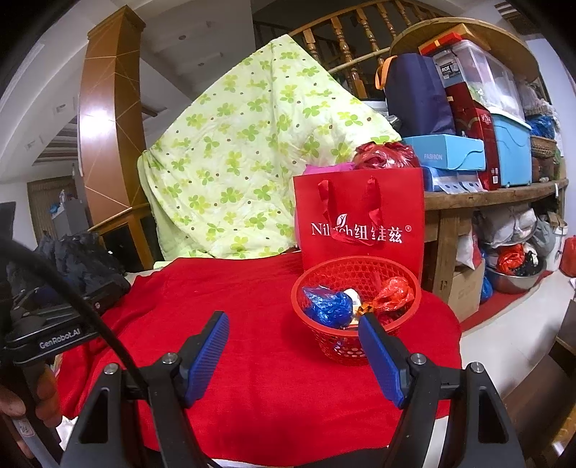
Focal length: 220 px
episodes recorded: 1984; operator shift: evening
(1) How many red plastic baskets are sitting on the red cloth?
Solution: Just one
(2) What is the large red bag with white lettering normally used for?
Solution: It is normally used for carrying goods, such as shopping or gifts.
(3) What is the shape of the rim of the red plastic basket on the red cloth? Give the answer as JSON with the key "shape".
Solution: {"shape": "round"}
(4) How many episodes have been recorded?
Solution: 1984 episodes have been recorded.
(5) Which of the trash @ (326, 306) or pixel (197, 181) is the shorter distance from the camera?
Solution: It's the trash @ (326, 306).
